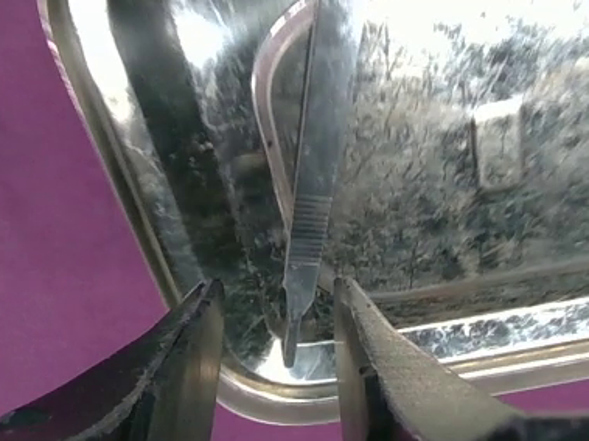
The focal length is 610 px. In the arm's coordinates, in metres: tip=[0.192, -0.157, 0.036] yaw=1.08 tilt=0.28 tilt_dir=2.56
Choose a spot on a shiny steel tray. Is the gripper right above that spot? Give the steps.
Shiny steel tray: at (568, 202)
Spot straight below the gripper: (280, 236)
Error right in the picture ≈ 0.078 m
Error up in the picture ≈ 0.010 m
Picture right, in the arm's axes = (cos(yaw), sin(yaw)) = (cos(1.08), sin(1.08)) = (0.471, 0.882)
Picture up, in the arm's axes = (-sin(yaw), cos(yaw)) = (-0.882, 0.471)
Move = error right × picture right + error up × picture up = 0.078 × (0.471, 0.882) + 0.010 × (-0.882, 0.471) = (0.028, 0.074) m
Target = tip + move = (0.192, -0.157) + (0.028, 0.074) = (0.220, -0.083) m
Distance to move = √(0.028² + 0.074²) = 0.079 m
Lined up (within 0.02 m)? 0.079 ≥ 0.02, so no
